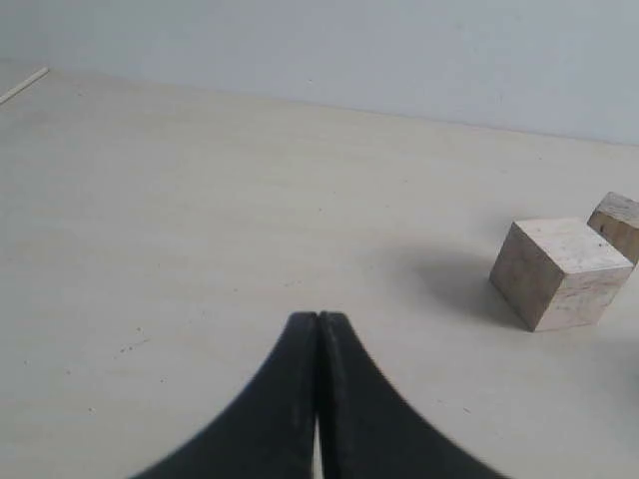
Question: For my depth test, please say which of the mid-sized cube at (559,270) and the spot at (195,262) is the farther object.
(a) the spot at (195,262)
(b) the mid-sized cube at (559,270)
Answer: (a)

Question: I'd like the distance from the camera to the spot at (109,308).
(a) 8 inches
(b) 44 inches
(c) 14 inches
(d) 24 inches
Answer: (c)

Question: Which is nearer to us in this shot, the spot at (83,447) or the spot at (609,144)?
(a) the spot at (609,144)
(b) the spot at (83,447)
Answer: (b)

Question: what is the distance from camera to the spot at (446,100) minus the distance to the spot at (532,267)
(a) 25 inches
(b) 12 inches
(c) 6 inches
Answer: (b)

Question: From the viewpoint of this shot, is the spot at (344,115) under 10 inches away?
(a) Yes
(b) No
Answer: (b)

